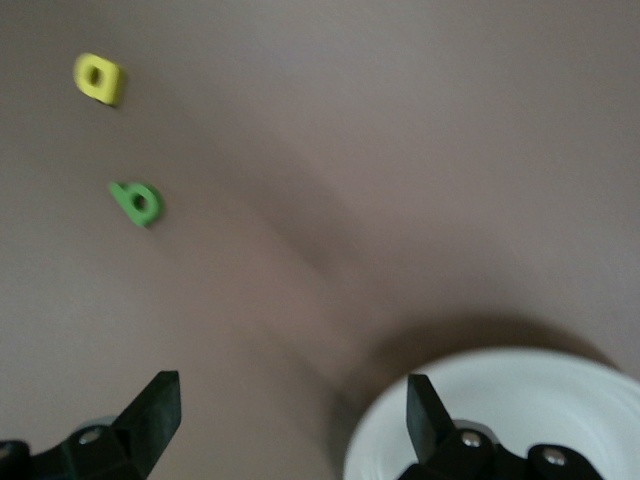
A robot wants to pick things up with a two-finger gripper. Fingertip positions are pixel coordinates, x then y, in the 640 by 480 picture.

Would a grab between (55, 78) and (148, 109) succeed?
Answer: Yes

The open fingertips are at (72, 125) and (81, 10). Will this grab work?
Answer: No

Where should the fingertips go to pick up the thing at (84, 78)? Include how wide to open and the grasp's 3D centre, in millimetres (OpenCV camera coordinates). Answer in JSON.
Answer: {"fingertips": [[71, 66], [136, 93]], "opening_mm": 47, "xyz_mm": [-135, -100, 236]}

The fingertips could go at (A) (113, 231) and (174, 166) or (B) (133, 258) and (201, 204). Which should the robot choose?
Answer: A

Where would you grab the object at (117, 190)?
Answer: [[118, 217], [164, 176]]

